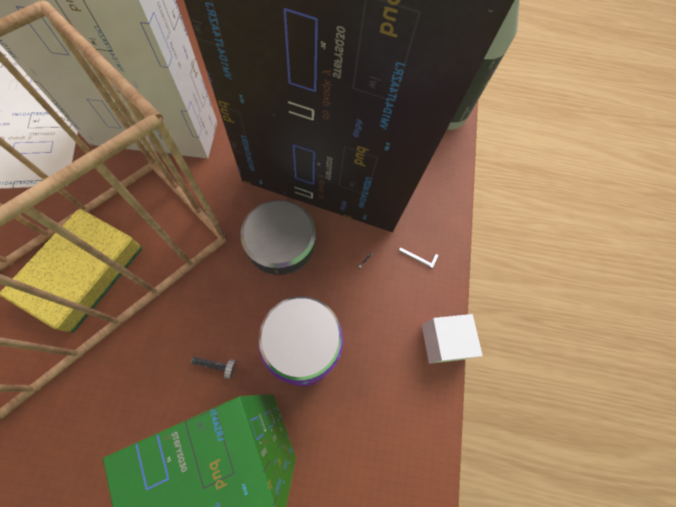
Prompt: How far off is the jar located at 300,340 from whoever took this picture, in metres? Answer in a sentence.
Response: The camera sees the jar located at 300,340 at a depth of 0.255 meters.

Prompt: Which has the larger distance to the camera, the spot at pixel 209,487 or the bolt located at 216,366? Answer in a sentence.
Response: Comparing the bolt located at 216,366 and the spot at pixel 209,487, the more distant object is the bolt located at 216,366.

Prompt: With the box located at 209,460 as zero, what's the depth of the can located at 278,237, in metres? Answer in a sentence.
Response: From the viewpoint, the can located at 278,237 is farther than the box located at 209,460 by approximately 0.223 meters.

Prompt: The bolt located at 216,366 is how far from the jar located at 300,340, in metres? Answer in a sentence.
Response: The estimated distance from the bolt located at 216,366 to the jar located at 300,340 is 0.163 meters.

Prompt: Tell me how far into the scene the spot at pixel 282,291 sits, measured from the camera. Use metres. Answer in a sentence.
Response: From the look of it, the spot at pixel 282,291 is 0.419 meters from the camera.

